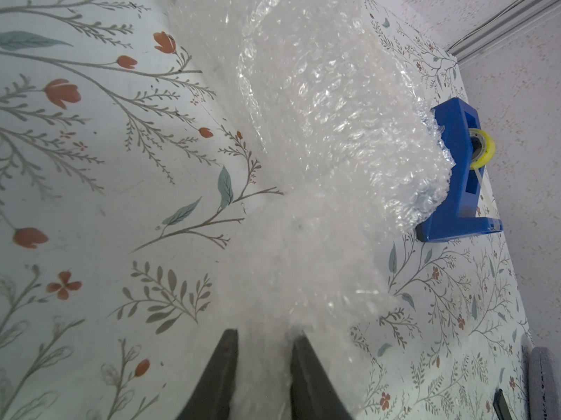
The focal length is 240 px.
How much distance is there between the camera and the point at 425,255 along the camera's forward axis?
27.5 cm

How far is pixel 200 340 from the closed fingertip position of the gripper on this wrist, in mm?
59

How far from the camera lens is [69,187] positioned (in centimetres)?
11.3

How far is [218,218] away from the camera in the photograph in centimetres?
15.1

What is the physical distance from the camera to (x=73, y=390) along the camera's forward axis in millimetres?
102

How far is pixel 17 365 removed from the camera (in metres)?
0.094

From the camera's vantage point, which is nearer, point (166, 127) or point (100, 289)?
point (100, 289)

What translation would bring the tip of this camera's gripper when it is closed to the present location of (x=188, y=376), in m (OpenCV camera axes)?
(-0.046, 0.035, 0.031)

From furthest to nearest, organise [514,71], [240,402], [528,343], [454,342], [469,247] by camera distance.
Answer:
[514,71] > [528,343] > [469,247] > [454,342] > [240,402]

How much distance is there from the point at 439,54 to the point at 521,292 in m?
0.480

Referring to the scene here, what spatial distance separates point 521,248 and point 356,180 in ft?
1.974

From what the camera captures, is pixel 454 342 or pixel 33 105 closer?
pixel 33 105

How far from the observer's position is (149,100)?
0.462 ft

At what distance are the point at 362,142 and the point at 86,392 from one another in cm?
18.0

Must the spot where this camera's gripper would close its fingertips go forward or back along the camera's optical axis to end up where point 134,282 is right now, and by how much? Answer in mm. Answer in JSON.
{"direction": "forward", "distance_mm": 26}

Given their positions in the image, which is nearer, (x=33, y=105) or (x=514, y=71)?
(x=33, y=105)

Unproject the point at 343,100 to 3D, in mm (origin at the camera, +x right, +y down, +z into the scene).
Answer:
(34, -57, 131)

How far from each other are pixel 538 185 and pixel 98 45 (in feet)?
2.380

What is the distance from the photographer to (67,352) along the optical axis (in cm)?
10.3

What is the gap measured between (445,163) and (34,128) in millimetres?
231

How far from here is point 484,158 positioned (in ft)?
0.886

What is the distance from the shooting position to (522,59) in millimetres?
508

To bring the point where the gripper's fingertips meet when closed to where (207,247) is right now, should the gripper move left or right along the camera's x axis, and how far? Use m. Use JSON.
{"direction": "left", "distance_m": 0.041}

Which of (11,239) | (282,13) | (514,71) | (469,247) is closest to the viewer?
(11,239)

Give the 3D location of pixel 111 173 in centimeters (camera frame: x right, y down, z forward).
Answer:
(-9.2, -1.9, 12.4)

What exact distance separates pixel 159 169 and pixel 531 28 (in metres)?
0.755

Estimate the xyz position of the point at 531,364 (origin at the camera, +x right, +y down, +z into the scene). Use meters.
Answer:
(0.381, 0.219, 0.377)
